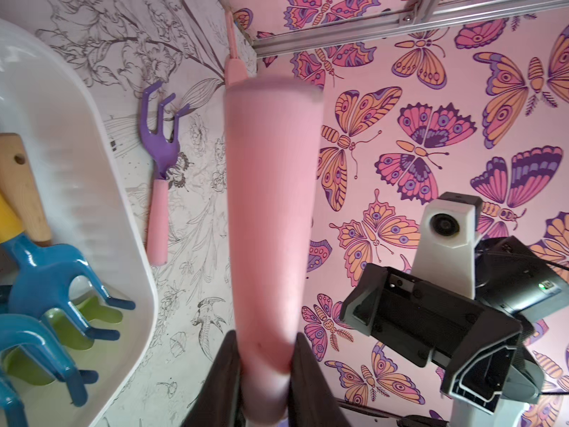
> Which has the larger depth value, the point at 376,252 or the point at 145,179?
the point at 376,252
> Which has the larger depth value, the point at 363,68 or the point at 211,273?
the point at 363,68
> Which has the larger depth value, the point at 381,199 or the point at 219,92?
the point at 381,199
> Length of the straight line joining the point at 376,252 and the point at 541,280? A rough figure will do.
18 inches
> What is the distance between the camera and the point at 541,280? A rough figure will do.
9 inches
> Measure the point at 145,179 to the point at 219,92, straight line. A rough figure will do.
9 inches
